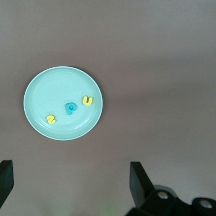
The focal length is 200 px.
offset fingertips→the green plate seen at (59, 88), gripper frame, all three axes
Answer:
left 2.1 inches, up 1.3 inches, forward 13.8 inches
